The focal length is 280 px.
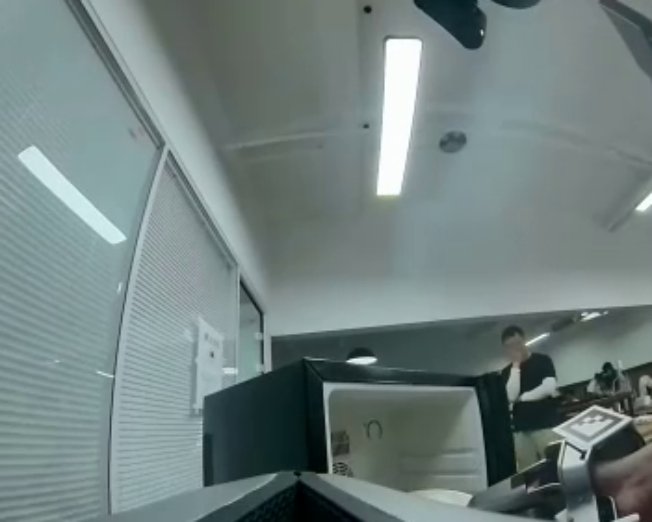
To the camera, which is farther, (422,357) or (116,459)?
(422,357)

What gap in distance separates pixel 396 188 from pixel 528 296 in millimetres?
2239

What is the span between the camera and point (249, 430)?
290 millimetres

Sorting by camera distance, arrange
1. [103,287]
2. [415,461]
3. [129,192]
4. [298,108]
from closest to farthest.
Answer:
[415,461], [103,287], [129,192], [298,108]

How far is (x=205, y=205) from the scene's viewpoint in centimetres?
161.0

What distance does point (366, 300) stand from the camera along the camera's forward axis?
3137 millimetres

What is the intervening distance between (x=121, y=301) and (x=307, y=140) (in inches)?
92.19

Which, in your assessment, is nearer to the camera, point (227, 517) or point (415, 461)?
point (227, 517)

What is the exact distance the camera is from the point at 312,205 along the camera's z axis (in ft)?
10.936

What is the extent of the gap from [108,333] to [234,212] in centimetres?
169.7

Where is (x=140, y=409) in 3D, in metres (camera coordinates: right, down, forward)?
(-0.619, 0.466, 0.723)

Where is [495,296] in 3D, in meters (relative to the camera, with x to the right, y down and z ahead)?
(1.995, 0.331, 3.124)

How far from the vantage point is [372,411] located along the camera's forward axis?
0.548 meters

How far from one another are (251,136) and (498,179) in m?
2.802

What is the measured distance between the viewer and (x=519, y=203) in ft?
11.653

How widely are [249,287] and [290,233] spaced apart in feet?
4.172

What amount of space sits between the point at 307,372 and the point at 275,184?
2986 mm

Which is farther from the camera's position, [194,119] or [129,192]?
[194,119]

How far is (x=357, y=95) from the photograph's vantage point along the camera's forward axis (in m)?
2.461

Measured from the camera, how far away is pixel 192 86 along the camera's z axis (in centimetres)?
172.0

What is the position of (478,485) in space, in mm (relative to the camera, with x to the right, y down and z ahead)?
(292, 380, 374)

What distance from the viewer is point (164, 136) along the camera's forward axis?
1216mm

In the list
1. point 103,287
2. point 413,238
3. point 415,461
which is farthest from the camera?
point 413,238
